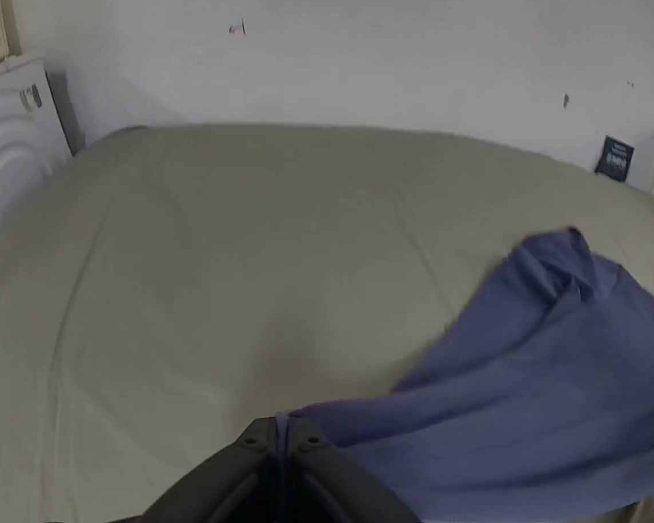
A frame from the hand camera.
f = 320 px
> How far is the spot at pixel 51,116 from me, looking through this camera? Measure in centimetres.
~67.2 cm
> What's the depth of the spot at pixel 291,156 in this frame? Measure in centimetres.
~60.9 cm
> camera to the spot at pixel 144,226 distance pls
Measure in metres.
~0.416 m
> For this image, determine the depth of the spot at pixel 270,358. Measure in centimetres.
~27.5 cm
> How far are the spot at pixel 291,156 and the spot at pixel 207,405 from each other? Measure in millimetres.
~495 mm
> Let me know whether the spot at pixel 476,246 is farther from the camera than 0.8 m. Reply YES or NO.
NO
